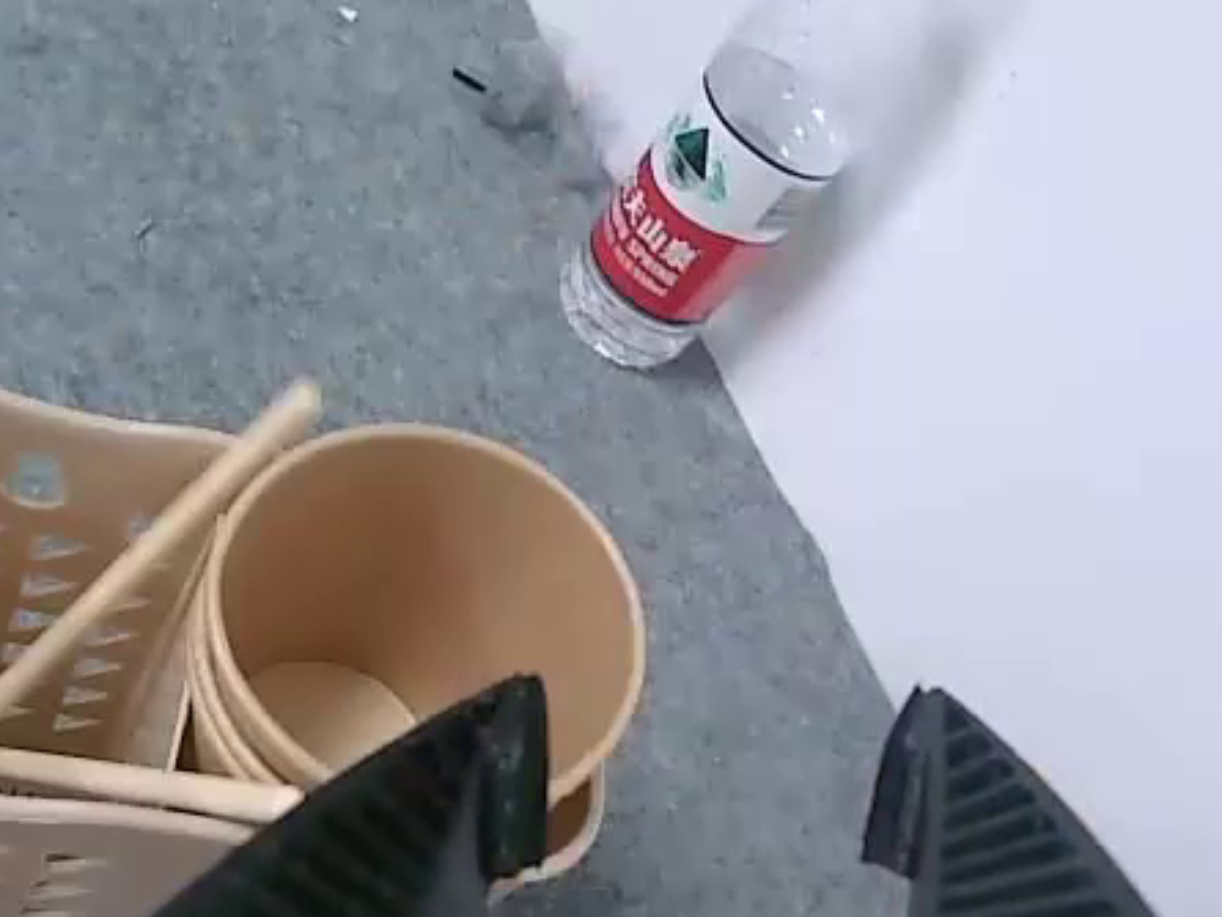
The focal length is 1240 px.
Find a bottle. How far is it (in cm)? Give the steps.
Pixel: (767, 130)
Endpoints: (715, 57), (849, 153)
Span in pixels = sqrt((849 - 715)^2 + (153 - 57)^2) = 165 px
Actual span: about 6.4 cm
Distance = focal length * actual span / span in pixels = 1240 * 6.4 / 165 = 48.1 cm
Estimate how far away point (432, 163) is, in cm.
57.7
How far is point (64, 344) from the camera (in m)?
0.429
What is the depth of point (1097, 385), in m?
0.451
